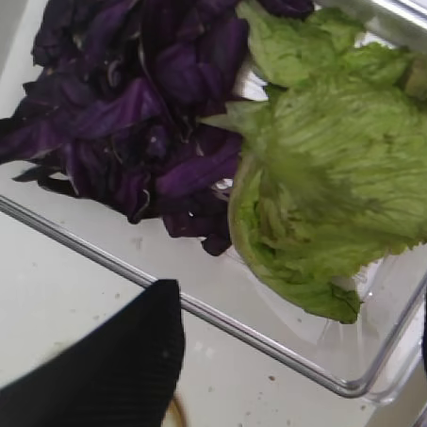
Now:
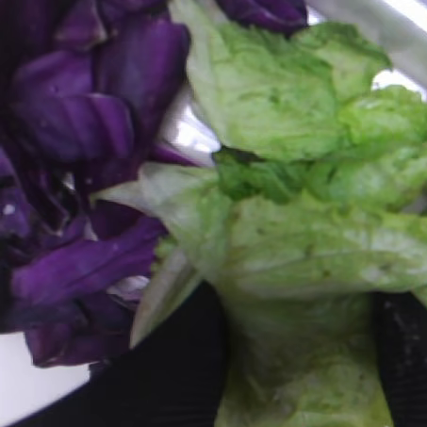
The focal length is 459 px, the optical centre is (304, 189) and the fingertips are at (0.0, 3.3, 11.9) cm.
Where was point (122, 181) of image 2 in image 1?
[215, 113]
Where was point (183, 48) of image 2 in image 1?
[245, 32]
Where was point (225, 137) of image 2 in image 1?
[272, 80]
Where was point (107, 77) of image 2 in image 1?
[205, 54]
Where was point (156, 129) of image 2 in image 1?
[232, 85]
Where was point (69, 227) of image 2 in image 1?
[187, 147]
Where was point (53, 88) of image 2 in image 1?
[176, 64]
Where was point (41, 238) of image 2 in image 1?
[171, 157]
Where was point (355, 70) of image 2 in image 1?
[344, 34]
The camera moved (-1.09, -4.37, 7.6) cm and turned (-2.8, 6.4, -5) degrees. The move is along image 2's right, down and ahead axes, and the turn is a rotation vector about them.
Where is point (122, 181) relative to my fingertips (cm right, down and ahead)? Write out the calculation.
In image 1: (215, 113)
Lens distortion: small
Without the rotation = (215, 113) rotated by (2.8, -6.4, 5) degrees = (168, 77)
Parallax in y = 77 - 181 = -104 px
Pixels from centre = 77 - 189 = -112 px
Depth = (focal length * move down - pixels from centre * move ahead) / parallax = (459 * (-4.37) - (-112) * 7.6) / (-104) = (-2005.83 - (-851.2)) / (-104) = -1154.63 / (-104) = 11.1 cm
Right of the camera = (x - centre x) * depth / focal length = (122 - 304) * 11.1 / 459 = -4.4 cm
Down from the camera = (y - centre y) * depth / focal length = (181 - 189) * 11.1 / 459 = -0.2 cm
Offset = (right, down, depth) - fingertips = (-4.4, -0.2, 11.1) - (0.0, 3.3, 11.9) = (-4.4, -3.5, -0.8) cm
Between the fingers? no
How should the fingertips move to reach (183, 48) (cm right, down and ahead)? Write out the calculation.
In image 1: (245, 32)
Lens distortion: small
Without the rotation = (245, 32) rotated by (2.8, -6.4, 5) degrees = (206, -4)
Parallax in y = -4 - 48 = -52 px
Pixels from centre = -4 - 189 = -193 px
Depth = (focal length * move down - pixels from centre * move ahead) / parallax = (459 * (-4.37) - (-193) * 7.6) / (-52) = (-2005.83 - (-1466.8)) / (-52) = -539.03 / (-52) = 10.4 cm
Right of the camera = (x - centre x) * depth / focal length = (183 - 304) * 10.4 / 459 = -2.7 cm
Down from the camera = (y - centre y) * depth / focal length = (48 - 189) * 10.4 / 459 = -3.2 cm
Offset = (right, down, depth) - fingertips = (-2.7, -3.2, 10.4) - (0.0, 3.3, 11.9) = (-2.7, -6.5, -1.5) cm
Between the fingers? no
